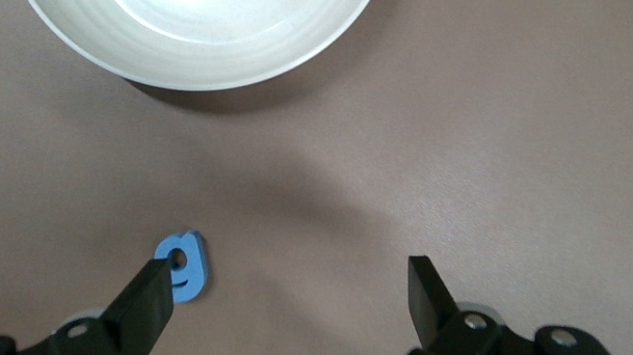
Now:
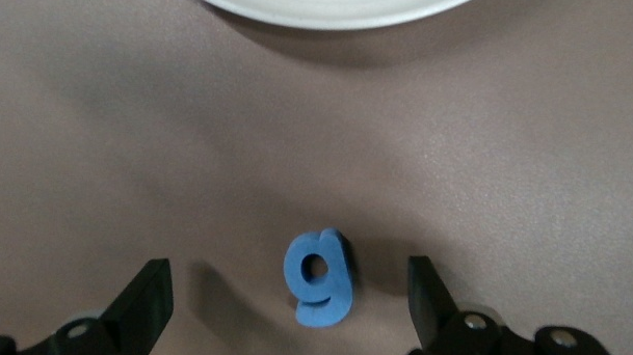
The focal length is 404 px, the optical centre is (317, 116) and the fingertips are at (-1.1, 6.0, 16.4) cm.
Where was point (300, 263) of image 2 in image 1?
[167, 254]
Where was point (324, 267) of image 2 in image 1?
[184, 257]
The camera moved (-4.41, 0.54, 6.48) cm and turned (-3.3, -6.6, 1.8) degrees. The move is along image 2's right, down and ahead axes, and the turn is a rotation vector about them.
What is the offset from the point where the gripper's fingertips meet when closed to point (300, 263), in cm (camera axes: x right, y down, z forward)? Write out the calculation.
Match in image 1: (167, 254)
Lens distortion: small
Without the rotation = (167, 254) rotated by (3.3, 6.6, -1.8) degrees = (224, 228)
Shift in x = 224 - 300 = -76 px
Pixels from centre = 224 - 317 = -93 px
Depth = (focal length * move right - pixels from centre * move ahead) / shift = (404 * (-4.41) - (-93) * 6.48) / (-76) = (-1781.64 - (-602.64)) / (-76) = -1179 / (-76) = 15.5 cm
Right of the camera = (x - centre x) * depth / focal length = (300 - 317) * 15.5 / 404 = -0.7 cm
Down from the camera = (y - centre y) * depth / focal length = (263 - 116) * 15.5 / 404 = 5.6 cm
Offset = (right, down, depth) - fingertips = (-0.7, 5.6, 15.5) - (-1.1, 6.0, 16.4) = (0.4, -0.4, -0.9) cm
Would closing now pinch that exact spot? yes
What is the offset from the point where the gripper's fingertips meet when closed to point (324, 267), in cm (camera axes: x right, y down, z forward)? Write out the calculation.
Match in image 1: (184, 257)
Lens distortion: small
Without the rotation = (184, 257) rotated by (3.3, 6.6, -1.8) degrees = (240, 231)
Shift in x = 240 - 324 = -84 px
Pixels from centre = 240 - 317 = -77 px
Depth = (focal length * move right - pixels from centre * move ahead) / shift = (404 * (-4.41) - (-77) * 6.48) / (-84) = (-1781.64 - (-498.96)) / (-84) = -1282.68 / (-84) = 15.3 cm
Right of the camera = (x - centre x) * depth / focal length = (324 - 317) * 15.3 / 404 = 0.3 cm
Down from the camera = (y - centre y) * depth / focal length = (267 - 116) * 15.3 / 404 = 5.7 cm
Offset = (right, down, depth) - fingertips = (0.3, 5.7, 15.3) - (-1.1, 6.0, 16.4) = (1.4, -0.3, -1.1) cm
Would closing now pinch that exact spot? yes
